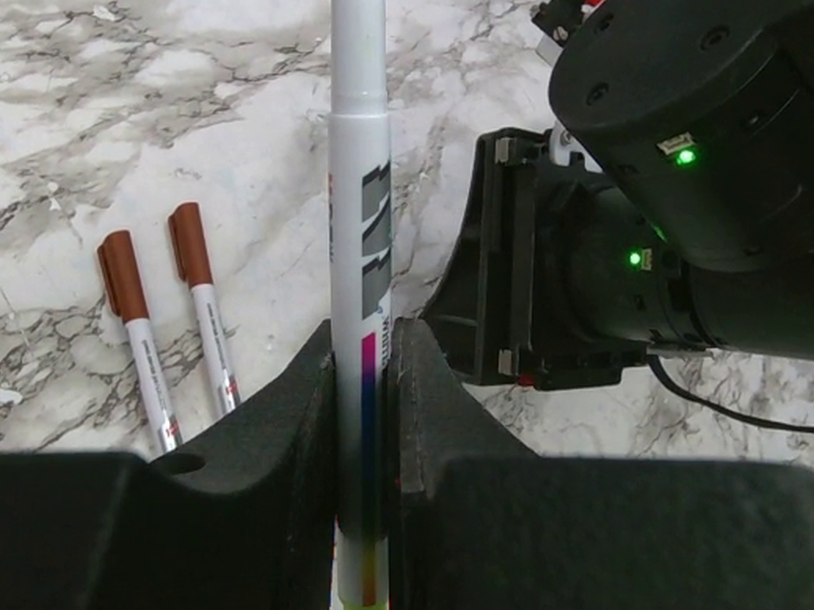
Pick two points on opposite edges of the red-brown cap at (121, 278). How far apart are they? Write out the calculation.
Physical size ≈ 3.9 cm
Edges: (111, 234), (131, 320)
Size in the image = sqrt((131 - 111)^2 + (320 - 234)^2) = 88 px
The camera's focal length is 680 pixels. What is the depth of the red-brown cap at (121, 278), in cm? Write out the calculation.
Distance = focal length * physical size / size in the image = 680 * 3.9 / 88 = 30.1 cm
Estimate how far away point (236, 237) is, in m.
0.331
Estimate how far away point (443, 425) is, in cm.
8.8
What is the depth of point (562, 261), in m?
0.248
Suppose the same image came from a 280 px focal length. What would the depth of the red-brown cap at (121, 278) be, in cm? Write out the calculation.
Distance = focal length * physical size / size in the image = 280 * 3.9 / 88 = 12.4 cm
